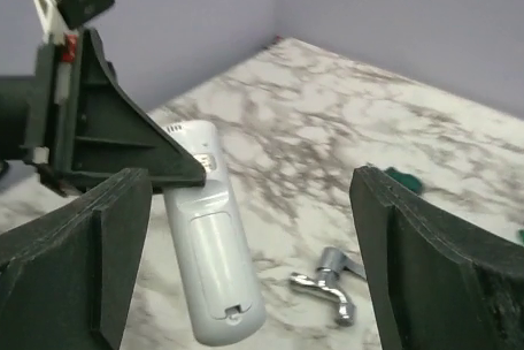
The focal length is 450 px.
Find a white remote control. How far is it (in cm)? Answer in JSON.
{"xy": [223, 295], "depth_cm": 26.1}
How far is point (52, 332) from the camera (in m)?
0.081
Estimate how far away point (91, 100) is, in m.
0.282
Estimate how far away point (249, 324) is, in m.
0.262
